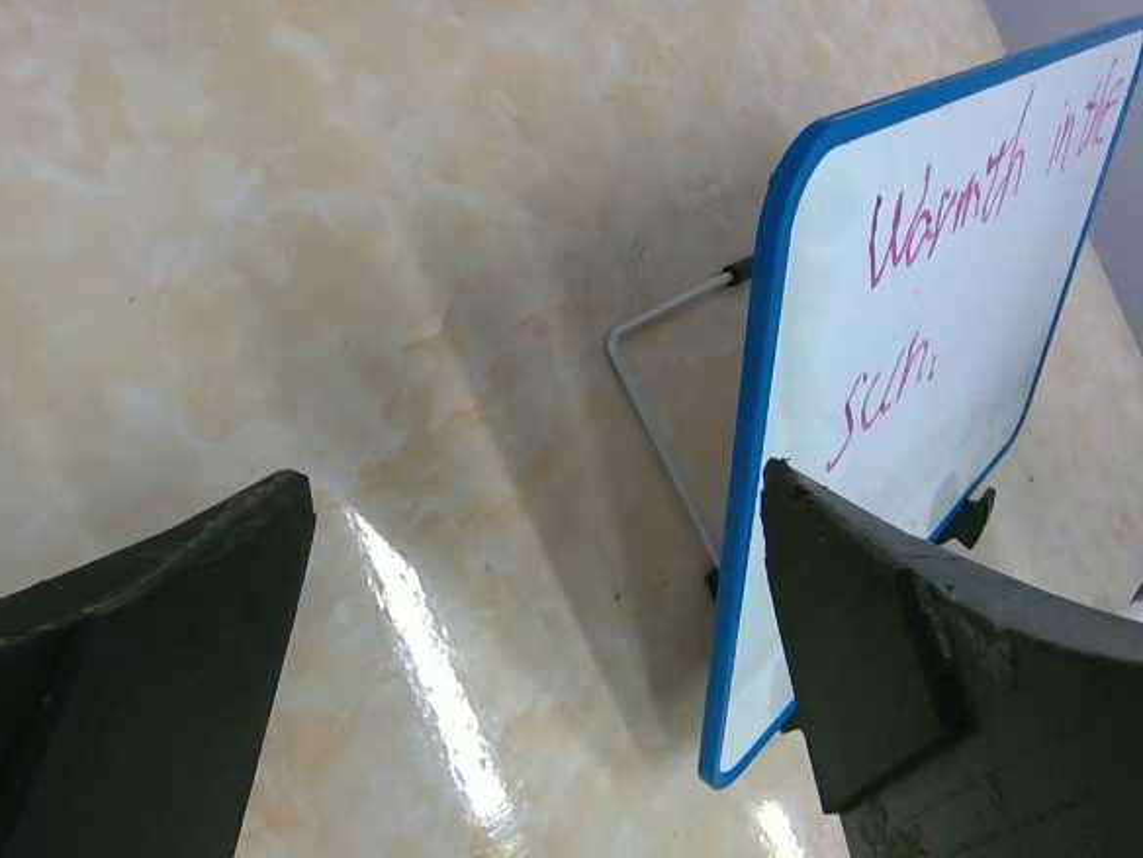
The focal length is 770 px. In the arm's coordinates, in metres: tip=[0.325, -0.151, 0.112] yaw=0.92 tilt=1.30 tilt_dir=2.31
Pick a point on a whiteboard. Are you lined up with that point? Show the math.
Whiteboard: pixel (928, 212)
Spot straight below the gripper: (357, 555)
Error right in the picture: about 0.109 m
Error up in the picture: about 0.085 m
Picture right, in the arm's axes = (cos(yaw), sin(yaw)) = (cos(0.92), sin(0.92)) = (0.606, 0.796)
Picture up, in the arm's axes = (-sin(yaw), cos(yaw)) = (-0.796, 0.606)
Move = error right * picture right + error up * picture up = 0.109 * (0.606, 0.796) + 0.085 * (-0.796, 0.606) = (-0.002, 0.138) m
Target = tip + move = (0.325, -0.151) + (-0.002, 0.138) = (0.323, -0.013) m
Length of the move = sqrt((-0.002)^2 + 0.138^2) = 0.138 m
Lined up (within 0.02 m)? 0.138 >= 0.02, so no
